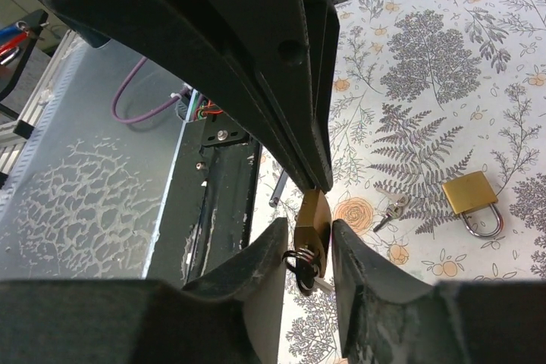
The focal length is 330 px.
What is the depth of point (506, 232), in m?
0.271
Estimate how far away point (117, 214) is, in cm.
43.9
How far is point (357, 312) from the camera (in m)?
0.071
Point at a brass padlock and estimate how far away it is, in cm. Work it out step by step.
Pixel: (469, 192)
Edge pixels: (459, 214), (496, 196)
Span in the image = sqrt((496 - 459)**2 + (214 - 196)**2) = 41 px
Real span ~ 3.4 cm
Distance = focal length * real span / span in the image = 330 * 3.4 / 41 = 27.4 cm
